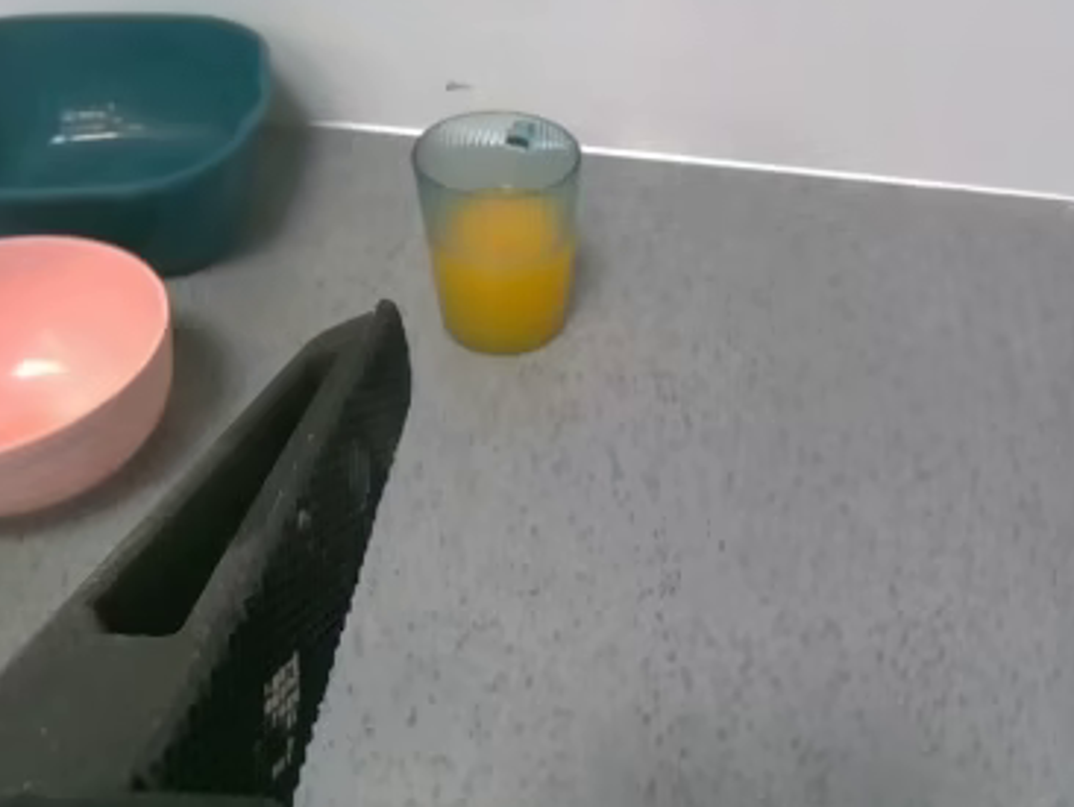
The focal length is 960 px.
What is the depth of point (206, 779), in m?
0.072
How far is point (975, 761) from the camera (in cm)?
38.1
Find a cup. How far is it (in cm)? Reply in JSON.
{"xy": [500, 230], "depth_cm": 46.7}
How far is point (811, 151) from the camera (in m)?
0.685
